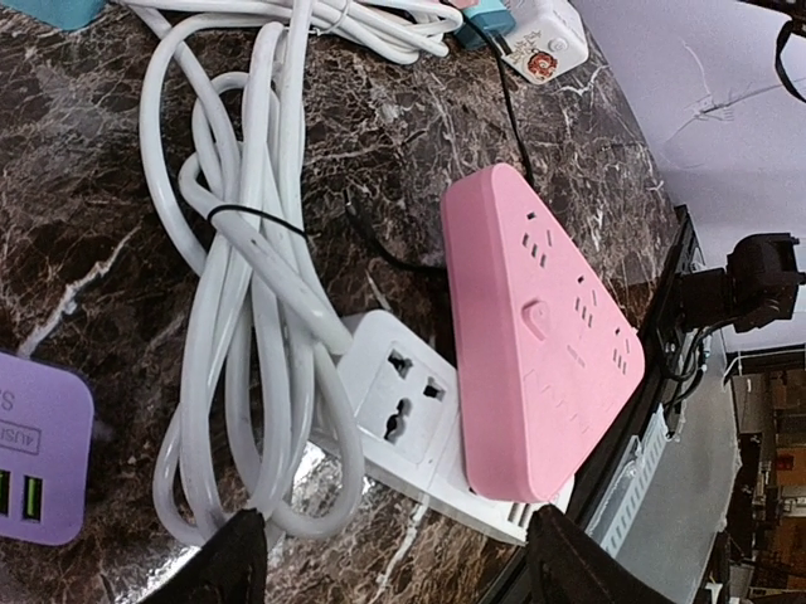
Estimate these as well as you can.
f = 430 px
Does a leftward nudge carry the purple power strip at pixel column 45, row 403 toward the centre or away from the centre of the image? away from the centre
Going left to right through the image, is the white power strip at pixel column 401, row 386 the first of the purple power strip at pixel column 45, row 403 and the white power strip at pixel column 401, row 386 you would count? no
